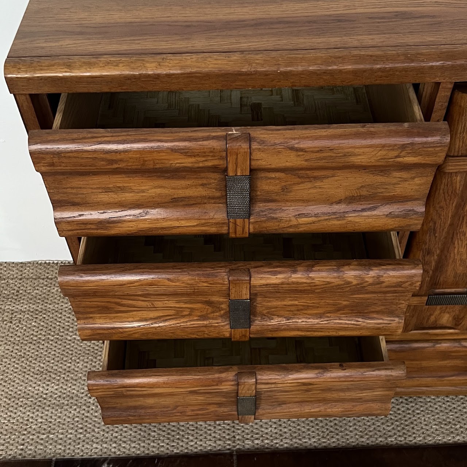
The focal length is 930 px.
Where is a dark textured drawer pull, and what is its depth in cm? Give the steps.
Pixel: (238, 196)
Edges: (238, 175), (238, 218)
Span in the image = 218 - 175 = 43 px
Physical span ~ 6.7 cm
Distance from the camera = focal length * physical span / span in the image = 930 * 6.7 / 43 = 144.9 cm
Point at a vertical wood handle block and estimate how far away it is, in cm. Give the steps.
Pixel: (238, 183)
Edges: (238, 133), (238, 236)
Span in the image = 236 - 133 = 103 px
Physical span ~ 15.7 cm
Distance from the camera = focal length * physical span / span in the image = 930 * 15.7 / 103 = 141.8 cm
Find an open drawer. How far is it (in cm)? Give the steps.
Pixel: (238, 159)
Edges: (35, 166), (444, 156)
Span in the image = sqrt((444 - 35)**2 + (166 - 156)**2) = 409 px
Physical span ~ 63.3 cm
Distance from the camera = focal length * physical span / span in the image = 930 * 63.3 / 409 = 143.9 cm
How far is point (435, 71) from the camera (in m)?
1.38
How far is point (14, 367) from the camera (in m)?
2.01
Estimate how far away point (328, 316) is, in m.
1.59
